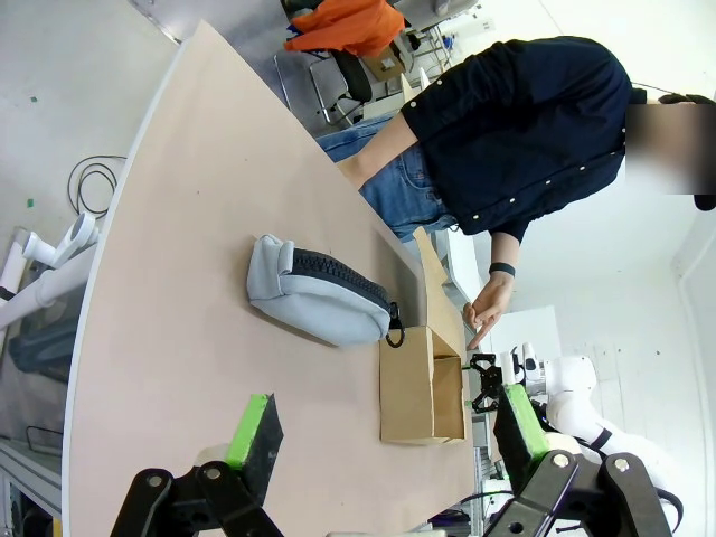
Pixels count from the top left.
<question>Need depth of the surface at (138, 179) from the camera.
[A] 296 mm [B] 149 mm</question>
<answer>A</answer>
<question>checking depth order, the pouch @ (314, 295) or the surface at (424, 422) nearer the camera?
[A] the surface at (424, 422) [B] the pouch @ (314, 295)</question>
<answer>B</answer>
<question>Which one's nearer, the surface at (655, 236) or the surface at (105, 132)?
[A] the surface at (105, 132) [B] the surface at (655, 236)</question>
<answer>A</answer>
